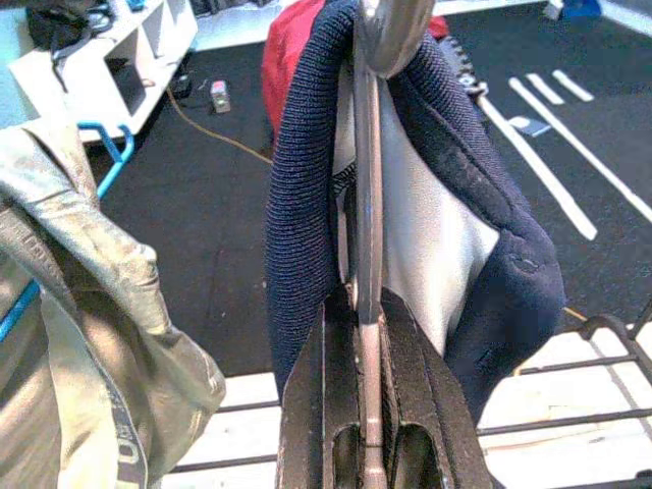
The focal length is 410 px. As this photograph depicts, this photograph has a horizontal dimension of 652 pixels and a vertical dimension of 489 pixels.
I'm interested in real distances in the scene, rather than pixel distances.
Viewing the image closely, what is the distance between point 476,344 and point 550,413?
3.027ft

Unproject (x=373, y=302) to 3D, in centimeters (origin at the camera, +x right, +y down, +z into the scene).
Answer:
(1.0, 1.2, 8.4)

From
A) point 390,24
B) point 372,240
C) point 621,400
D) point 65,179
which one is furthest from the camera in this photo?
point 621,400

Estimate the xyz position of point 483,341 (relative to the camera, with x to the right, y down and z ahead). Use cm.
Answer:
(4.7, 3.0, 12.2)

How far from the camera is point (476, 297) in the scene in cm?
11.9

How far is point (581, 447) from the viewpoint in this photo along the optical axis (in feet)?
2.698

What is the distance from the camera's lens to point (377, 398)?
74 millimetres

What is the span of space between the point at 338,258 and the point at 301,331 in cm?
2.2

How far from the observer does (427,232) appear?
11.5cm

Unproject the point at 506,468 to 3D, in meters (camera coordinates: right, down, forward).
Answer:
(0.360, 0.449, 0.811)

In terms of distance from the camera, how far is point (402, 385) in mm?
70

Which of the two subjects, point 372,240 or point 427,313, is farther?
point 427,313

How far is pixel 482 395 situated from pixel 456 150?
0.076 metres

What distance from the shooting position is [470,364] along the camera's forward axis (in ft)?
0.408

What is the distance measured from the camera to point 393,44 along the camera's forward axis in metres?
0.065

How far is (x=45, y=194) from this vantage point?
0.778 ft

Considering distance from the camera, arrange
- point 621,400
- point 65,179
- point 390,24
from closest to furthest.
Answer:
point 390,24, point 65,179, point 621,400

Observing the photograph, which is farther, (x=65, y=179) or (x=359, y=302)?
(x=65, y=179)

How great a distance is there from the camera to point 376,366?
7.8 cm

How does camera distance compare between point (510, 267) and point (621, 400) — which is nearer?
point (510, 267)

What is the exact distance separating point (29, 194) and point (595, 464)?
3.312ft

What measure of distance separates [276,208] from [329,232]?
0.57 inches
